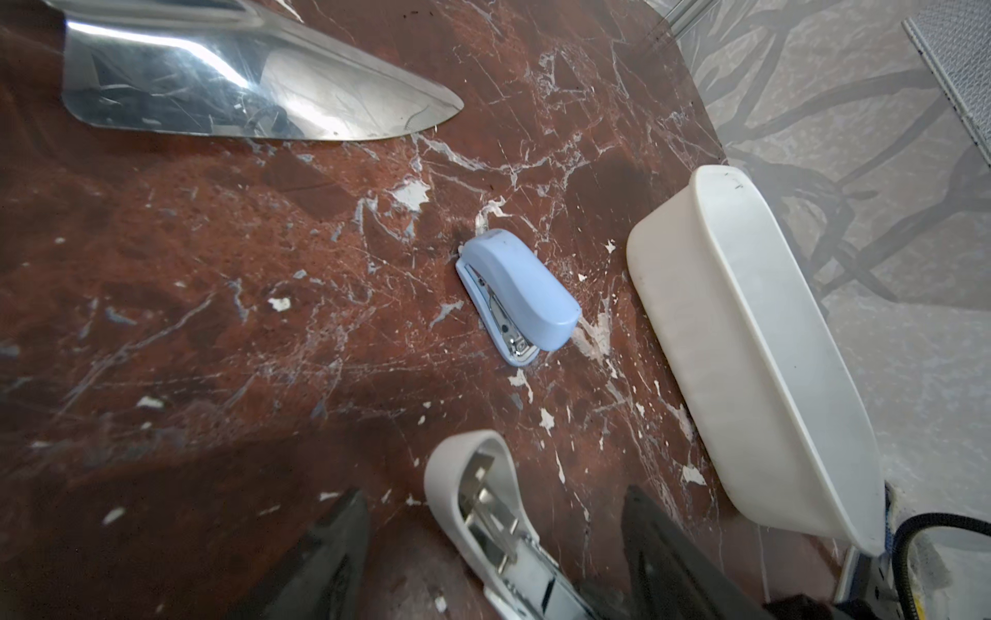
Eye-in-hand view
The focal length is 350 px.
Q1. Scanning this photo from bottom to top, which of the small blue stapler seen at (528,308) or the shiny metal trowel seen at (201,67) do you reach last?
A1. the shiny metal trowel

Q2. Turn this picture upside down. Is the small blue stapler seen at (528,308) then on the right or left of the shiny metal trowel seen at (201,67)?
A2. left

